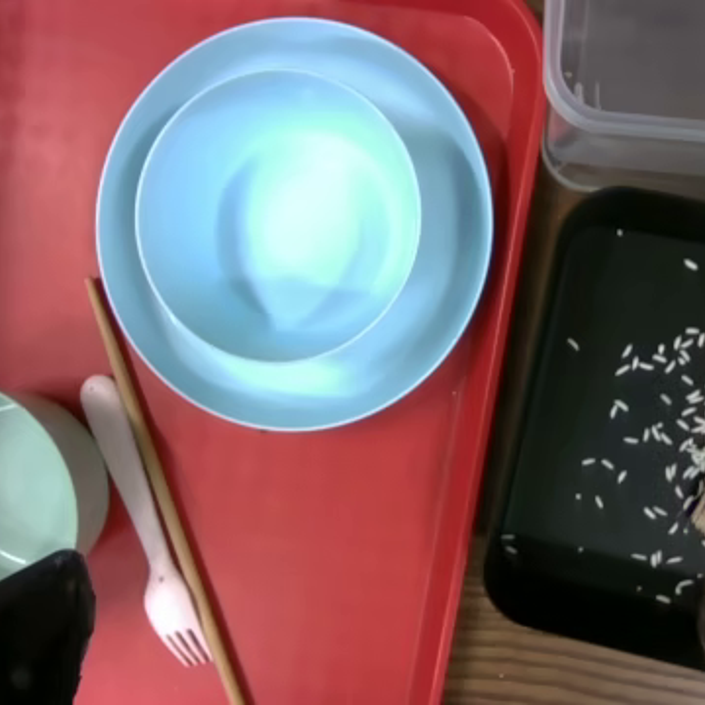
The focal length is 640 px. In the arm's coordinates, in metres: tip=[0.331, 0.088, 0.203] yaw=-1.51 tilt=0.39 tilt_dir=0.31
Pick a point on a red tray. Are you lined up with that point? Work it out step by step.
Red tray: at (329, 512)
Where the gripper would land: (441, 402)
Offset right in the image ≈ -0.054 m
Offset up in the image ≈ -0.056 m
Image right, in the arm's axes = (cos(yaw), sin(yaw)) = (cos(-1.51), sin(-1.51)) = (0.061, -0.998)
Image up, in the arm's axes = (-sin(yaw), cos(yaw)) = (0.998, 0.061)
Move = offset right × image right + offset up × image up = -0.054 × (0.061, -0.998) + (-0.056) × (0.998, 0.061) = (-0.059, 0.050) m
Target = tip + move = (0.331, 0.088) + (-0.059, 0.050) = (0.272, 0.138) m
Distance to move = √((-0.059)² + 0.050²) = 0.077 m
Lined up (within 0.02 m)? 0.077 ≥ 0.02, so no
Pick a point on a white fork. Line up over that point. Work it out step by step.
White fork: at (169, 600)
Where the gripper would land: (441, 402)
Offset right in the image ≈ -0.136 m
Offset up in the image ≈ -0.103 m
Image right, in the arm's axes = (cos(yaw), sin(yaw)) = (cos(-1.51), sin(-1.51)) = (0.061, -0.998)
Image up, in the arm's axes = (-sin(yaw), cos(yaw)) = (0.998, 0.061)
Move = offset right × image right + offset up × image up = -0.136 × (0.061, -0.998) + (-0.103) × (0.998, 0.061) = (-0.111, 0.129) m
Target = tip + move = (0.331, 0.088) + (-0.111, 0.129) = (0.220, 0.217) m
Distance to move = √((-0.111)² + 0.129²) = 0.170 m
Lined up already (within 0.02 m)? 0.170 ≥ 0.02, so no
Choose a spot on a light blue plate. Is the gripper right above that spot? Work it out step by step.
Light blue plate: at (308, 394)
Where the gripper would land: (441, 402)
Offset right in the image ≈ -0.063 m
Offset up in the image ≈ 0.003 m
Image right, in the arm's axes = (cos(yaw), sin(yaw)) = (cos(-1.51), sin(-1.51)) = (0.061, -0.998)
Image up, in the arm's axes = (-sin(yaw), cos(yaw)) = (0.998, 0.061)
Move = offset right × image right + offset up × image up = -0.063 × (0.061, -0.998) + 0.003 × (0.998, 0.061) = (-0.001, 0.063) m
Target = tip + move = (0.331, 0.088) + (-0.001, 0.063) = (0.330, 0.151) m
Distance to move = √((-0.001)² + 0.063²) = 0.063 m
Lined up (within 0.02 m)? 0.063 ≥ 0.02, so no
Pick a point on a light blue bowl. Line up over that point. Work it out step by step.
Light blue bowl: at (277, 198)
Where the gripper would land: (441, 402)
Offset right in the image ≈ -0.079 m
Offset up in the image ≈ 0.097 m
Image right, in the arm's axes = (cos(yaw), sin(yaw)) = (cos(-1.51), sin(-1.51)) = (0.061, -0.998)
Image up, in the arm's axes = (-sin(yaw), cos(yaw)) = (0.998, 0.061)
Move = offset right × image right + offset up × image up = -0.079 × (0.061, -0.998) + 0.097 × (0.998, 0.061) = (0.092, 0.085) m
Target = tip + move = (0.331, 0.088) + (0.092, 0.085) = (0.423, 0.173) m
Distance to move = √(0.092² + 0.085²) = 0.125 m
Lined up already (within 0.02 m)? 0.125 ≥ 0.02, so no
